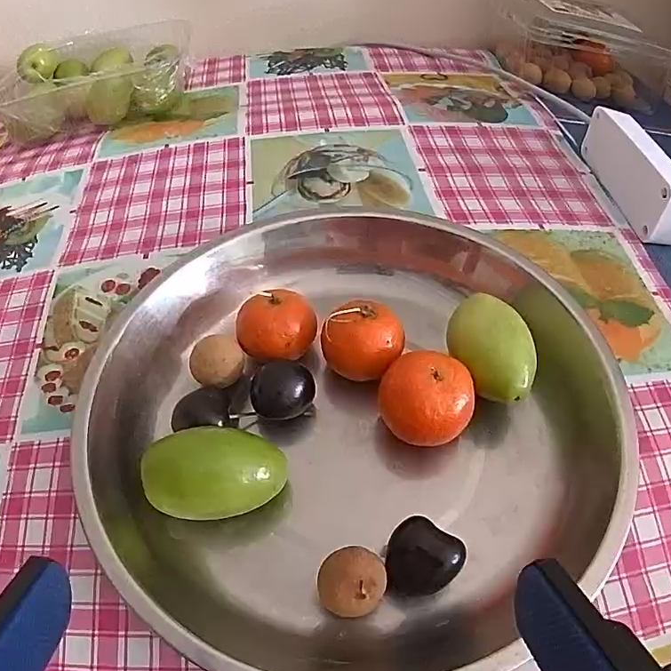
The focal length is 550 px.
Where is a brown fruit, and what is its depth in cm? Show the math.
Location: (353, 574)
Opposite edges: (317, 581), (386, 581)
Size in the image = 386 − 317 = 69 px
Real size ≈ 2.4 cm
Depth = focal length × real size / size in the image = 550 × 2.4 / 69 = 19.1 cm
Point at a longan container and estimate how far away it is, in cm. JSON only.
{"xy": [580, 41], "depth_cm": 34.2}
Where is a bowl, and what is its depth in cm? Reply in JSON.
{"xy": [540, 474], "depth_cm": 21.7}
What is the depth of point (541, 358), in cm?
23.8
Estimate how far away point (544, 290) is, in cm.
23.5
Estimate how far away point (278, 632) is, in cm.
19.0
